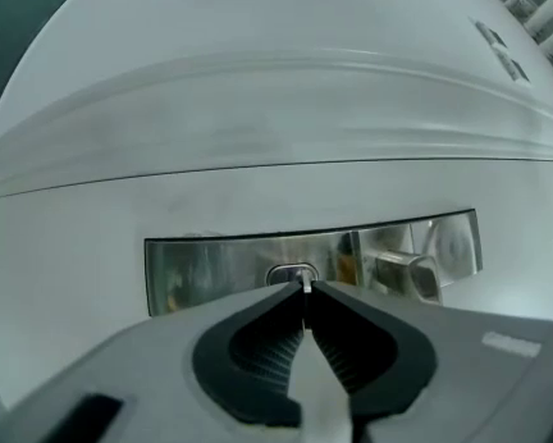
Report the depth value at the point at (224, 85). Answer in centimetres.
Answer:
Its depth is about 14.5 cm.
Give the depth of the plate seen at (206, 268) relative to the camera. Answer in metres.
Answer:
It's 0.140 m away.
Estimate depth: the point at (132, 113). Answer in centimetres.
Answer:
The camera is 14.4 cm from the point at (132, 113).
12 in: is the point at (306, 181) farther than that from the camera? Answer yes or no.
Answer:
no
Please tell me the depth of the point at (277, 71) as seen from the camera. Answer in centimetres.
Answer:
Somewhere near 14.4 cm.
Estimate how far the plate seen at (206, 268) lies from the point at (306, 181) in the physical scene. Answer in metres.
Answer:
Roughly 0.100 m.
